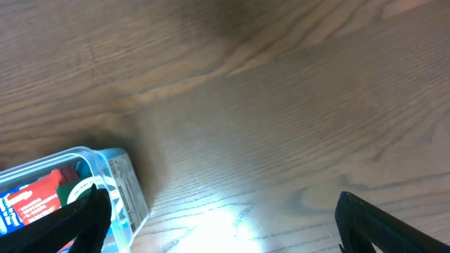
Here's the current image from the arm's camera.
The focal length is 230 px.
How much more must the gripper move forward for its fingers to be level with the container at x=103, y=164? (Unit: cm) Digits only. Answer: 13.9
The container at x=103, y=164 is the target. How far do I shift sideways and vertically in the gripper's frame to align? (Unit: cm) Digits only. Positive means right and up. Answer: -13.3, -7.3
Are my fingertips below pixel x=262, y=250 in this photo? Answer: no
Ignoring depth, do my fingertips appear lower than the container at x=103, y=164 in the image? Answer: yes
